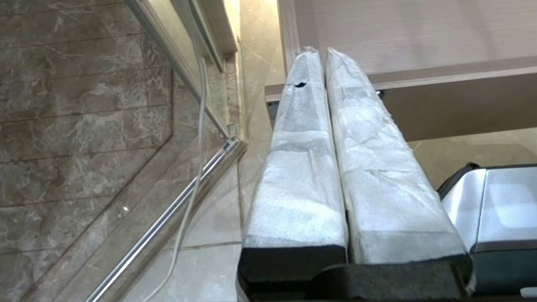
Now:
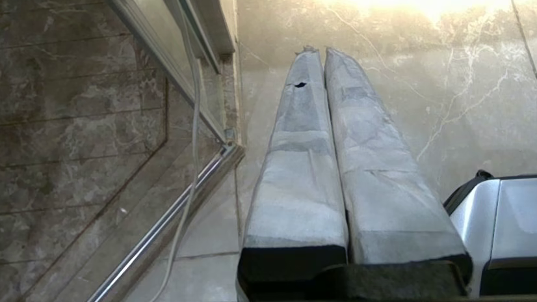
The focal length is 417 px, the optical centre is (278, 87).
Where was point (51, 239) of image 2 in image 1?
[62, 229]
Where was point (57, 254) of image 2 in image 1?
[68, 243]
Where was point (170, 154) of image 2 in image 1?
[175, 149]
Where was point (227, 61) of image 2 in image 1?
[230, 60]
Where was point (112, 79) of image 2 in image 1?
[120, 77]
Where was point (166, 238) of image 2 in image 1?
[172, 228]
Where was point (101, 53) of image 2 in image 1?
[109, 53]
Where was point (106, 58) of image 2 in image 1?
[114, 57]
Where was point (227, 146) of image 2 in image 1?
[230, 140]
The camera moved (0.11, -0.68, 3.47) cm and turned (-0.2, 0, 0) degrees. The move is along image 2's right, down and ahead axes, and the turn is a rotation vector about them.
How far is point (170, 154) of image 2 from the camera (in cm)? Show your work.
In image 1: (175, 149)
Lens distortion: small
Without the rotation = (175, 149) rotated by (0.2, 0, 0) degrees = (175, 148)
Shift in y = 148 − 154 = -6 px, too small to triangulate
Estimated depth ≈ 73.2 cm
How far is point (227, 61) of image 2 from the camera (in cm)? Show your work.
In image 1: (230, 60)
Lens distortion: small
Without the rotation = (230, 60) rotated by (0.2, 0, 0) degrees = (230, 59)
Shift in x = 230 − 227 = 3 px, too small to triangulate
Estimated depth ≈ 77.6 cm
